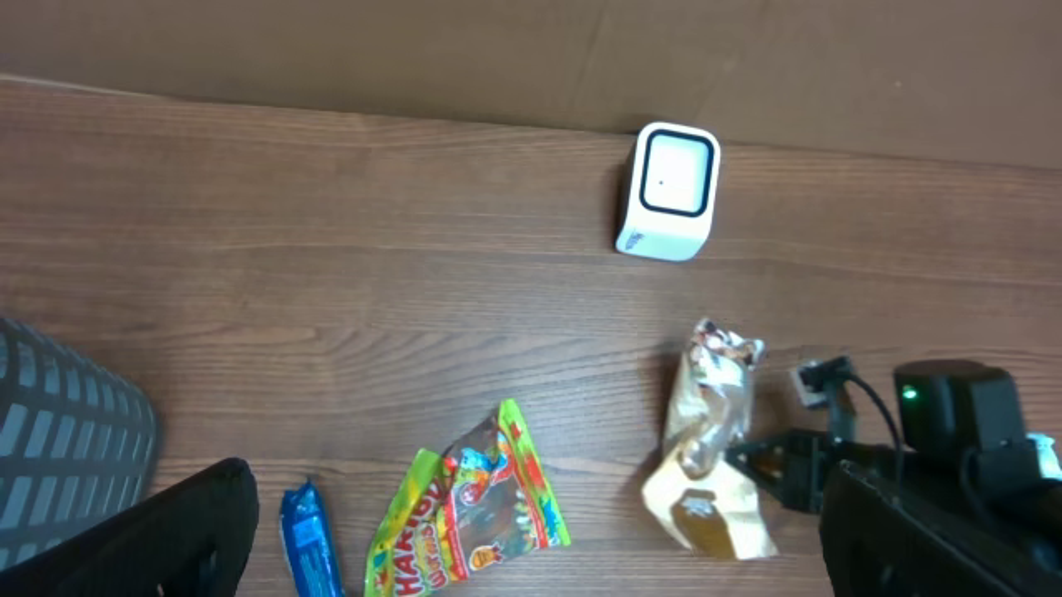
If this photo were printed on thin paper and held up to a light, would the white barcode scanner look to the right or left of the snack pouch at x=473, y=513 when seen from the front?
Right.
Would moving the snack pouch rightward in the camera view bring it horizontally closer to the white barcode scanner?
Yes.
